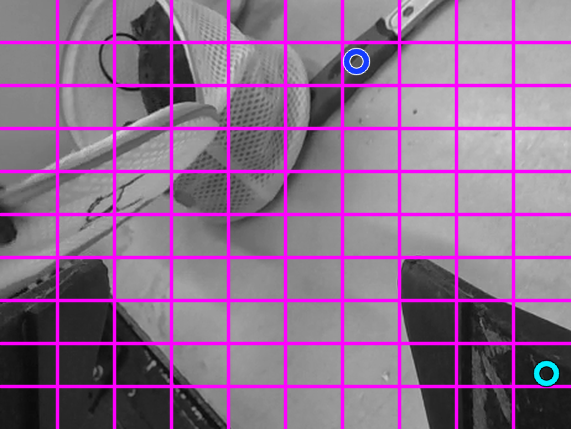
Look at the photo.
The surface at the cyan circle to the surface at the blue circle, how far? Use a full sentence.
From the surface at the cyan circle to the surface at the blue circle it is 14.1 in.
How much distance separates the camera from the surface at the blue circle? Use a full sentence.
The z-distance from the camera to the surface at the blue circle is 16.0 in.
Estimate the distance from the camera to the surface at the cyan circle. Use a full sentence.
The camera is separated from the surface at the cyan circle by 3.0 in.
